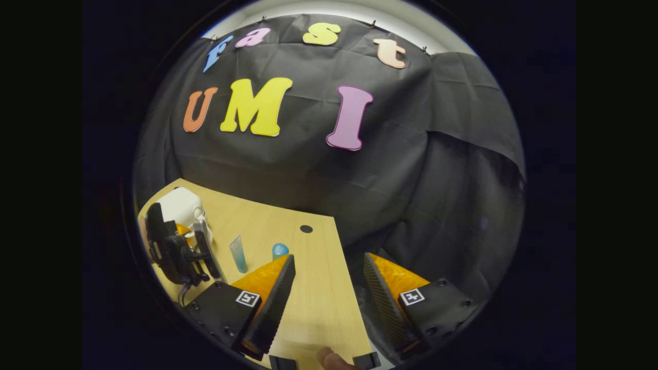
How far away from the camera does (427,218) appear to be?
0.694 meters

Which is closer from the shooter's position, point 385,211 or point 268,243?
point 268,243

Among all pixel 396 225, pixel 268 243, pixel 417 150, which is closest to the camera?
pixel 268 243

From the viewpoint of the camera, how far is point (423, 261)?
2.209 feet

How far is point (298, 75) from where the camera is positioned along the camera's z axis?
0.531 metres

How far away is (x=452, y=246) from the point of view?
542mm

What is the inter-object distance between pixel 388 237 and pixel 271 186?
0.713m

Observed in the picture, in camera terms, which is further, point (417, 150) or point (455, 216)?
point (417, 150)

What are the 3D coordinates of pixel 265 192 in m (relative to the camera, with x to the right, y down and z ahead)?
(-0.285, -0.041, 0.762)

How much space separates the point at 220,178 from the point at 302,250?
0.566 m

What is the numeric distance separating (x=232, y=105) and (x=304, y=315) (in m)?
0.931

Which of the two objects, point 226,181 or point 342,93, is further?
point 226,181

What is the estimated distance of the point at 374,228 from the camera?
2.879ft

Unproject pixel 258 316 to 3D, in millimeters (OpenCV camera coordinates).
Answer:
(-35, 68, 61)

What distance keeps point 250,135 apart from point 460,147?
92.4 centimetres

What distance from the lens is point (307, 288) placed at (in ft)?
1.344

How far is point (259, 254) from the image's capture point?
485 millimetres

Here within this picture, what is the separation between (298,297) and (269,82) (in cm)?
90.6

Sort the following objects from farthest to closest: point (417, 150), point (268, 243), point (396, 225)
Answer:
1. point (396, 225)
2. point (417, 150)
3. point (268, 243)

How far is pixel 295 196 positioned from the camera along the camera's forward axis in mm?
775

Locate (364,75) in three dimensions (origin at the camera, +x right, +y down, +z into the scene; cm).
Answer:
(16.8, -62.8, 53.8)

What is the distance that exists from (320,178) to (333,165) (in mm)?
86

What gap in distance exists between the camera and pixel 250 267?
16.58 inches
